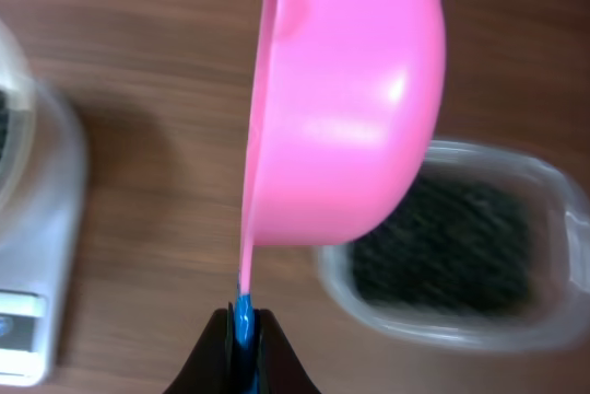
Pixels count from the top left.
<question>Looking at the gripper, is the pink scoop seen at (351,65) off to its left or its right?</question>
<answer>right</answer>
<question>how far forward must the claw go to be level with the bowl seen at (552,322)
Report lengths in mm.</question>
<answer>88 millimeters</answer>
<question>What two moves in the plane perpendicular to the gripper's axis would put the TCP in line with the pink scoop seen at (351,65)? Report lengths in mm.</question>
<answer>right 22 millimeters, up 65 millimeters</answer>
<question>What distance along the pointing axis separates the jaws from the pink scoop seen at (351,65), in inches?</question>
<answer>0.2 inches</answer>
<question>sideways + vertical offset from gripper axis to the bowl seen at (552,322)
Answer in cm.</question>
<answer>right 18.2 centimeters, down 8.3 centimeters</answer>
